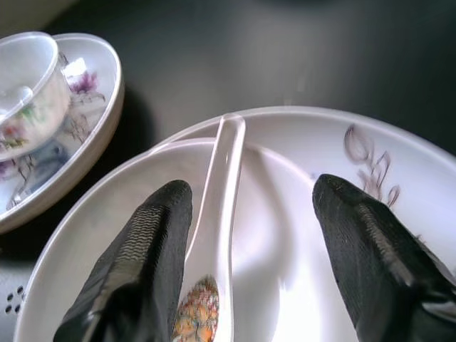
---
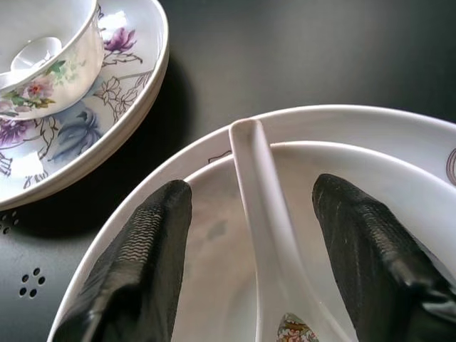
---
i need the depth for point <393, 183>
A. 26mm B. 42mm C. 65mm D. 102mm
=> D.
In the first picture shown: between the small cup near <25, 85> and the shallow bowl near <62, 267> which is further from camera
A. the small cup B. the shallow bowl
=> A.
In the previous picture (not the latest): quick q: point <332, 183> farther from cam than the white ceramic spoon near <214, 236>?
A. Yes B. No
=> B.
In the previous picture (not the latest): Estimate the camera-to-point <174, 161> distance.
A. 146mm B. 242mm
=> A.
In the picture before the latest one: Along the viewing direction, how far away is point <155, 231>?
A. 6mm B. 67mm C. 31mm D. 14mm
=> B.
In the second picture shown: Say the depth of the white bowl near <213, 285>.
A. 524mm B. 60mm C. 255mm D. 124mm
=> D.
